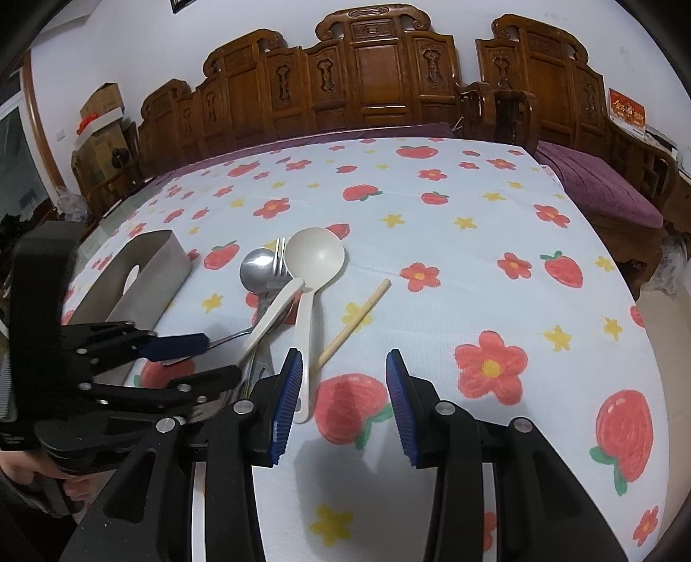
sensor-to-pixel x=286, y=271 distance (mm)	239
range to the white spoon seen at x=315, y=255 (mm)	239
distance camera to pixel x=496, y=155 (mm)	401
pixel x=280, y=359 camera distance (mm)	189
pixel x=341, y=206 camera distance (mm)	327
